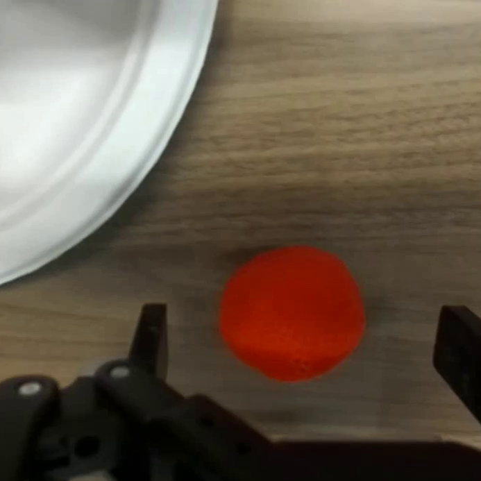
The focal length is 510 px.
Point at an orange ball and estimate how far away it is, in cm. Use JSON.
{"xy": [293, 311], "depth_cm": 14.3}
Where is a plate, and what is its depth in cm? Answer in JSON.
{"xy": [39, 132], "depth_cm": 16.6}
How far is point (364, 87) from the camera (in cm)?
16.5
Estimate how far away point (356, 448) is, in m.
0.094
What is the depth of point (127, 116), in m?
0.149
